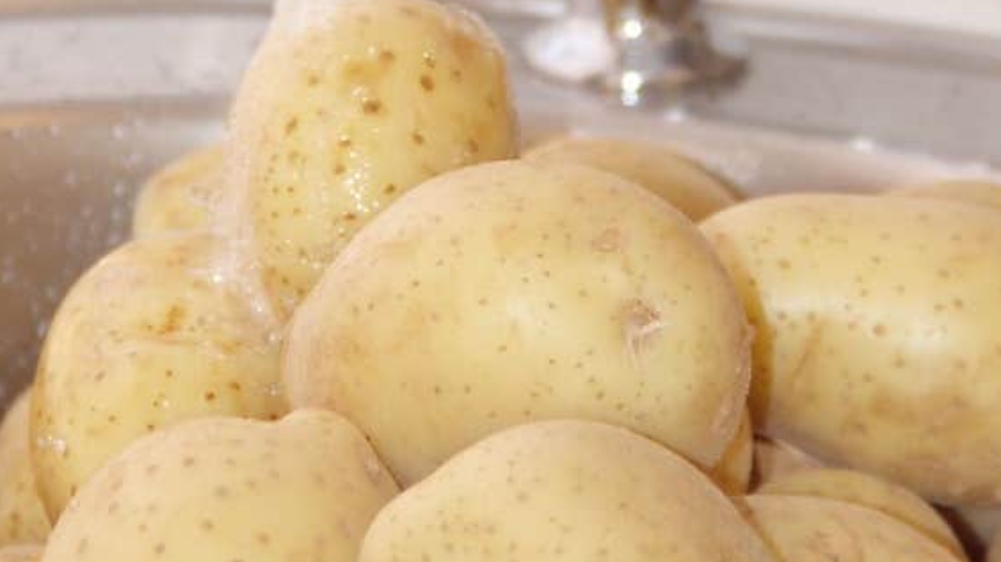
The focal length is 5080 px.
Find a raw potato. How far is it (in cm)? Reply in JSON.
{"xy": [525, 317], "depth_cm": 86.8}
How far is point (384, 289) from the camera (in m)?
0.881
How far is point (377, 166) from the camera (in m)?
0.935
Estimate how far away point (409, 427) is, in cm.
87.8
